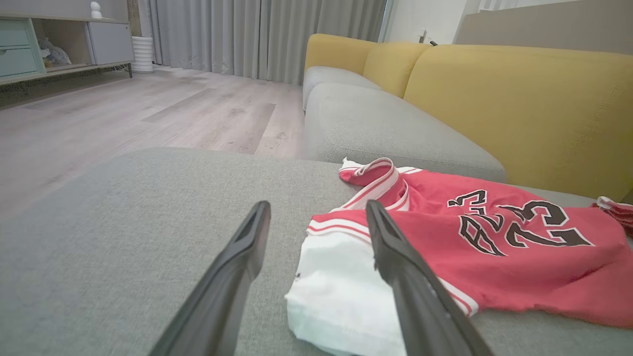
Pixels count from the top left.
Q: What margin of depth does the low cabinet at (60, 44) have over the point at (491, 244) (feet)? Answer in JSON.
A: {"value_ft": 4.9}
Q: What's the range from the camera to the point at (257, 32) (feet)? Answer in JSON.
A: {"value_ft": 10.2}
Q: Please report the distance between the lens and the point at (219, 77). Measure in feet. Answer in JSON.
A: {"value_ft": 10.0}
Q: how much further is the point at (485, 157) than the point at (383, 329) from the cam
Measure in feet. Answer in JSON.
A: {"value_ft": 1.7}
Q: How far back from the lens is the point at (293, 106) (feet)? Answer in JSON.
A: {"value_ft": 7.4}
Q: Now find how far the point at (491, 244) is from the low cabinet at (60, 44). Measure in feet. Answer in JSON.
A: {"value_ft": 9.5}
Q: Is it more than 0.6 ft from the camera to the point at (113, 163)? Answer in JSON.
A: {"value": true}
